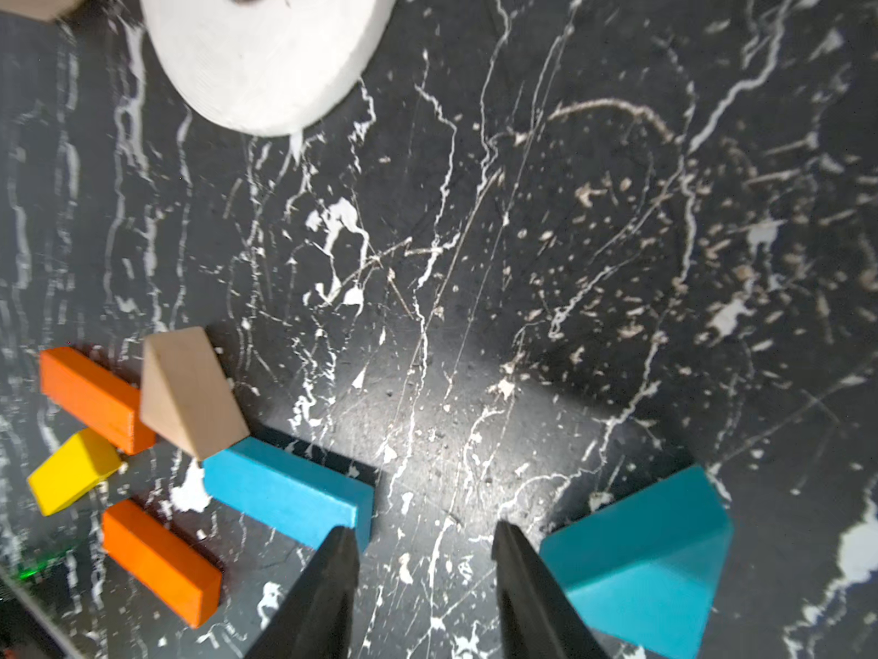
In the left-right direction, the seated wood block near x=191, y=410 is displaced from the claw by 4.3 inches left.
In the eye-in-hand camera, the up/down gap between the gripper's aim and the smoothly painted orange block near x=151, y=552 is 4.6 inches down.
Counting only the direction the gripper points, the seated wood block near x=191, y=410 is ahead of the jaw tips by 2.9 inches.
For the fingers to line up with the smoothly painted orange block near x=151, y=552, the hand should shift 6.5 inches left.
